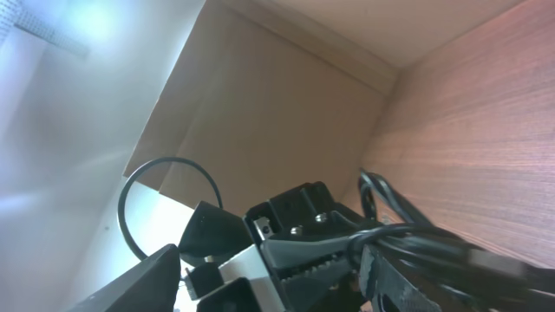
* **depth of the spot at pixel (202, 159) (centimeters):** 101.4
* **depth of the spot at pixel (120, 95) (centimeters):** 223.9
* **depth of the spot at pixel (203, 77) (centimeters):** 102.2
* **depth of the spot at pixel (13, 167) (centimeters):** 217.2
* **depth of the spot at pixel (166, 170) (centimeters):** 102.6
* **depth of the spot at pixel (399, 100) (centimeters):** 93.2
